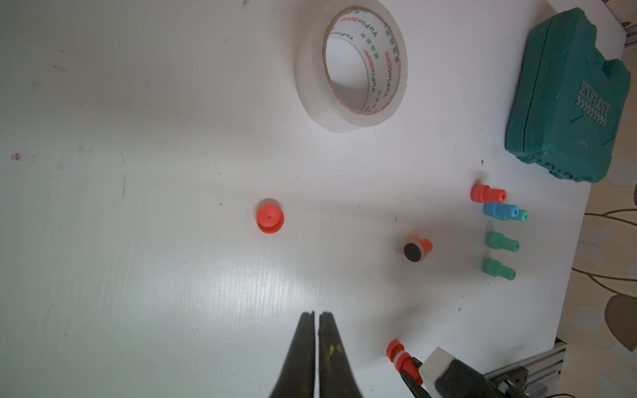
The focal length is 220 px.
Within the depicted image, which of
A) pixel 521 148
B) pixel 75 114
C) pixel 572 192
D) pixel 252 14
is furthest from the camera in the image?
pixel 572 192

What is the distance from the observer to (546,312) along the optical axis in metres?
0.506

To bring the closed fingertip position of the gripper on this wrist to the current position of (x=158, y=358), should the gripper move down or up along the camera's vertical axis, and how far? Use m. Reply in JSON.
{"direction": "down", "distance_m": 0.081}

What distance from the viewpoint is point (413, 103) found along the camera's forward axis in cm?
27.4

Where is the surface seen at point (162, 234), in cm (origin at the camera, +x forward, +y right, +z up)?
(18.4, -12.9, -2.8)

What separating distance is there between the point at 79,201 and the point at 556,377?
99.6 cm

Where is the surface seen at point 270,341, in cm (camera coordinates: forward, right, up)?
(23.6, -5.0, -14.2)

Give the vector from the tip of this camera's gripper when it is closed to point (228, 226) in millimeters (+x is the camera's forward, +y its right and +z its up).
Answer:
(109, -82, 27)

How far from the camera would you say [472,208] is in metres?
0.347

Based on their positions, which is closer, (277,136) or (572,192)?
(277,136)

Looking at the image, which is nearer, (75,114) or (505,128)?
(75,114)

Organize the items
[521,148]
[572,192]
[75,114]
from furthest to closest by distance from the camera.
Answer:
[572,192], [521,148], [75,114]

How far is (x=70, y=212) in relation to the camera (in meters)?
0.160

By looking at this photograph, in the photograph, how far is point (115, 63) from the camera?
15.9 cm

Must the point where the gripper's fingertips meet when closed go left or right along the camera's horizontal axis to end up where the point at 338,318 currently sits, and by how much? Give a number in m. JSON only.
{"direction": "right", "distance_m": 0.025}

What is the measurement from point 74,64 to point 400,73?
0.250 m

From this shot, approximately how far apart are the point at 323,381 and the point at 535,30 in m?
0.520

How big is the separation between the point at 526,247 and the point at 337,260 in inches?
16.49

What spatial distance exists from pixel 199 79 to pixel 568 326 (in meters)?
0.945

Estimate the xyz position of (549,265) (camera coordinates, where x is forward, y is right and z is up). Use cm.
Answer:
(48.1, 50.3, -13.6)

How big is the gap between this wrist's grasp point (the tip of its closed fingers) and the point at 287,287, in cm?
14.9

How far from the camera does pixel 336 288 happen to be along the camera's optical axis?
262 millimetres

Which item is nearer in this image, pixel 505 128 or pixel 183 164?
pixel 183 164

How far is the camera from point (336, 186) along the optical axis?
24.5 cm

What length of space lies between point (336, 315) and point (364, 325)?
47mm

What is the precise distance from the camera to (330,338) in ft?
0.250

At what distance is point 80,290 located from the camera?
0.167 m
